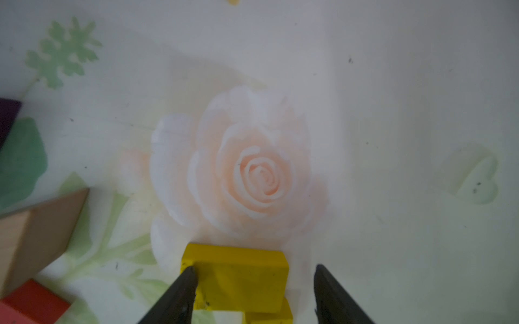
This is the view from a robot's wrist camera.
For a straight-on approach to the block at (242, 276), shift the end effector 8 millimeters left and 7 millimeters down.
